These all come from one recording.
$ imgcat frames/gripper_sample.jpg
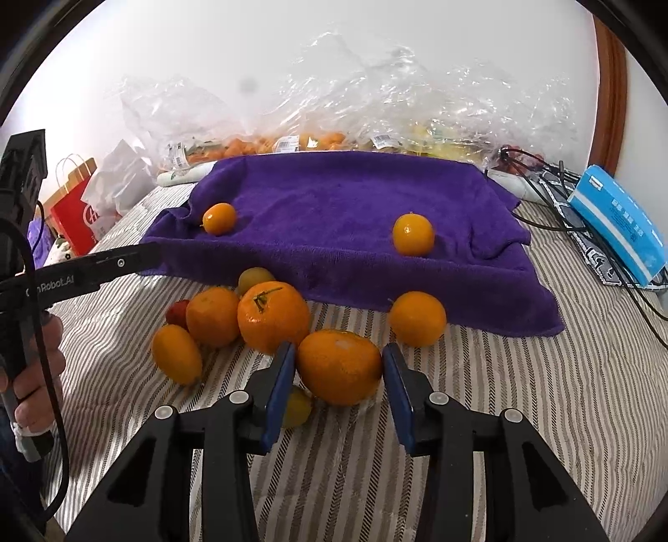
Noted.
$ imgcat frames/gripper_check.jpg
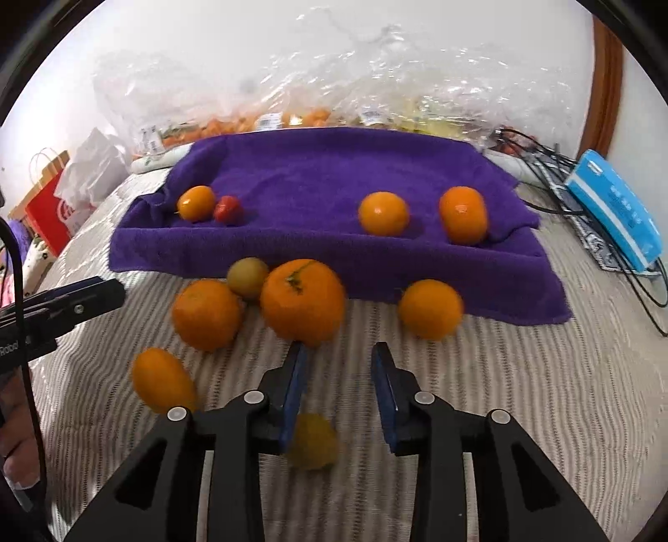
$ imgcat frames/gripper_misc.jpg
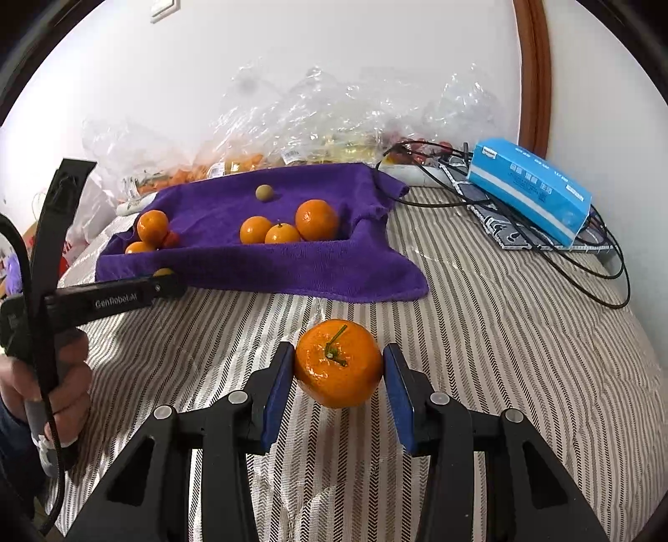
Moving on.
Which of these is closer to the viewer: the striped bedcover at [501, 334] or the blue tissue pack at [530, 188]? The striped bedcover
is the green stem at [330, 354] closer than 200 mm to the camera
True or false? True
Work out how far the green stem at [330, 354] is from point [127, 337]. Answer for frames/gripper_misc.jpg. 205 mm
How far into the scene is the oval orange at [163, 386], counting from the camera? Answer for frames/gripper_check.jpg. 97 mm
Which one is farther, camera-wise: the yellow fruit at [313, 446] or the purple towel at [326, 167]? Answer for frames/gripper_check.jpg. The purple towel
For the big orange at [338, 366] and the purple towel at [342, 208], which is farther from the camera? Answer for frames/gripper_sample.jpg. The purple towel
